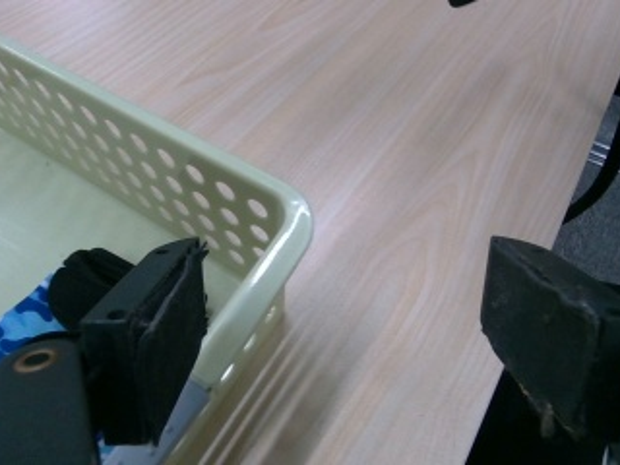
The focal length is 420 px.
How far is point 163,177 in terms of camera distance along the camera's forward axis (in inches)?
7.19

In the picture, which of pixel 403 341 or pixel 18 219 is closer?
pixel 403 341

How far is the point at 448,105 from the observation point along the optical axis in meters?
0.293

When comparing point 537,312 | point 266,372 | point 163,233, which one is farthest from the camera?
point 163,233

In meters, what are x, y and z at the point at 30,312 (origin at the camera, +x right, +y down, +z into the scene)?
(-0.118, 0.034, 0.176)

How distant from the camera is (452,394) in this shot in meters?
0.188

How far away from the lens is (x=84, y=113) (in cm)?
18.3

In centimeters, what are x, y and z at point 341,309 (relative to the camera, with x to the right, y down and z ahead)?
(1.6, 3.8, 20.9)

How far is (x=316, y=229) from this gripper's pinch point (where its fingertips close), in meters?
0.122

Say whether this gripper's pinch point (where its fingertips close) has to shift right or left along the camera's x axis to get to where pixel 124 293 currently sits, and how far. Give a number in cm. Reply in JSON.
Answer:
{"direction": "left", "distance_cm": 4.2}

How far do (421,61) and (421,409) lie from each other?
0.252 metres

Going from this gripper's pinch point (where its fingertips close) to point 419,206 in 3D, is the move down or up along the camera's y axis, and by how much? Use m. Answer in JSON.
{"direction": "up", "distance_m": 0.023}

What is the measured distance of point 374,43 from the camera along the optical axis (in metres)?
0.331

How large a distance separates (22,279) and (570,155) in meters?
0.327

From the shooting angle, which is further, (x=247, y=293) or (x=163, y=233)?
(x=163, y=233)

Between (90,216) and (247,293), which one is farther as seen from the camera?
(90,216)

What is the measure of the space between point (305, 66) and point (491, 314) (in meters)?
0.266

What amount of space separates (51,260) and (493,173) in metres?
0.257

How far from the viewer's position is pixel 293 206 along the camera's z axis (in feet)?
0.455

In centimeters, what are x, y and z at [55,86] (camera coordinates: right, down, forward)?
(-10.9, -6.3, 17.9)

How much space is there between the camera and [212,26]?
1.111 feet

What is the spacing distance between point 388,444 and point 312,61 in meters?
0.262

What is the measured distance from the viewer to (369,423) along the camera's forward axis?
0.181m

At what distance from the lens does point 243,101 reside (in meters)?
0.291

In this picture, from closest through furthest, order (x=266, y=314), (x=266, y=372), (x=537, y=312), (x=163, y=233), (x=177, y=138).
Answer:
1. (x=537, y=312)
2. (x=266, y=314)
3. (x=177, y=138)
4. (x=266, y=372)
5. (x=163, y=233)

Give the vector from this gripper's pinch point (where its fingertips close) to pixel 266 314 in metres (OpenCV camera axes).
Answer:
(-0.023, 0.016, 0.008)
